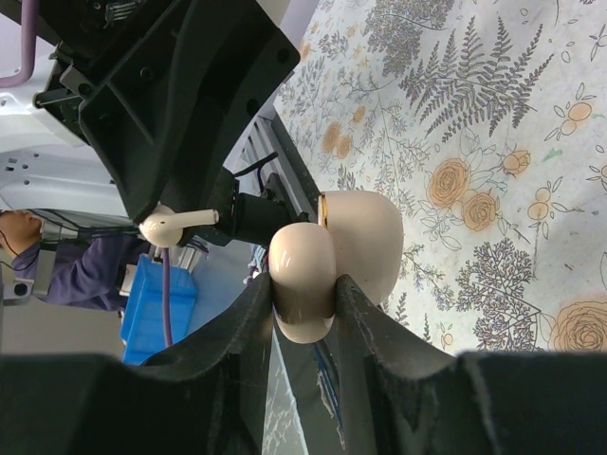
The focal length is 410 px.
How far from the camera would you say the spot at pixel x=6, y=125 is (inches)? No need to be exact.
Approx. 13 in.
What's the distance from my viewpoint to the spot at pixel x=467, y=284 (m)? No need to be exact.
Approx. 0.28 m.
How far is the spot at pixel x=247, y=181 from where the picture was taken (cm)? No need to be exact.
Approx. 74 cm.
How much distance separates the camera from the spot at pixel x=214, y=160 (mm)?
Approx. 185 mm.
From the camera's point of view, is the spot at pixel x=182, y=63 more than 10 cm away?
Yes.
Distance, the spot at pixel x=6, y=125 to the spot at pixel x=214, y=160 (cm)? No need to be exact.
Approx. 26 cm.
